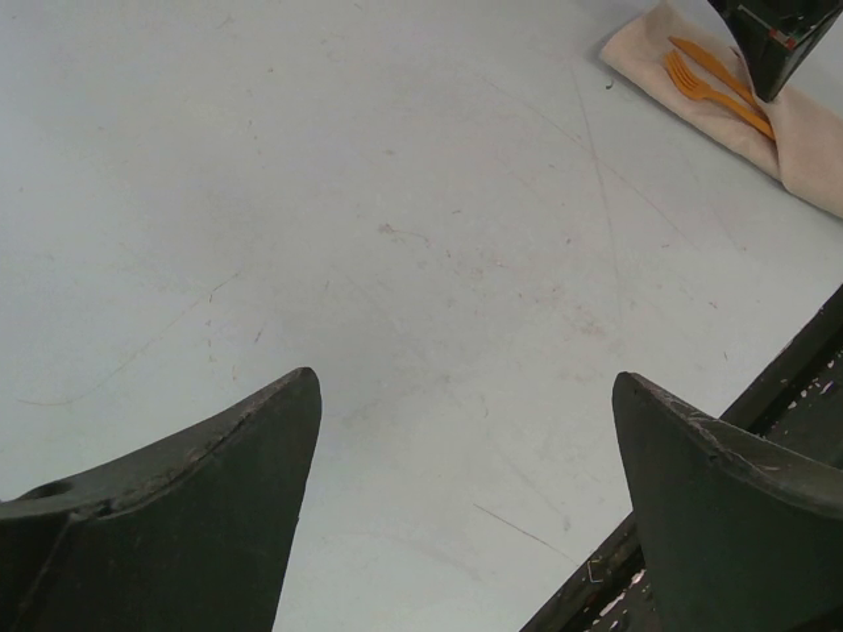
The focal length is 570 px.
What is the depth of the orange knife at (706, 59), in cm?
49.3
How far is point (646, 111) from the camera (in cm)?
48.8
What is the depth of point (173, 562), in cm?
7.8
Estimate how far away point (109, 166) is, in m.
0.444
